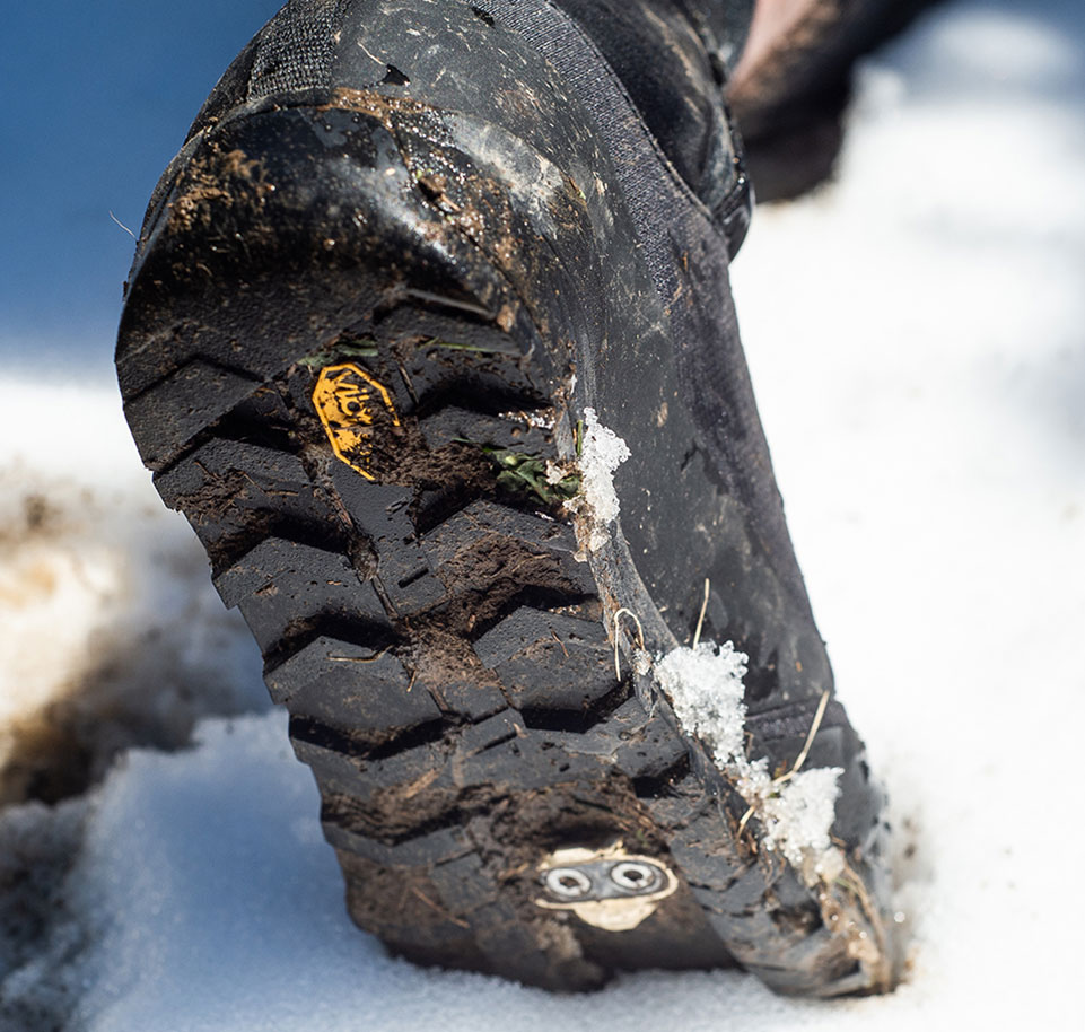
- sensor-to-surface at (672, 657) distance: 42.6 cm
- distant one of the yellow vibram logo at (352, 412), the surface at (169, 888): the surface at (169, 888)
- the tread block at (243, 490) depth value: 38.3 cm
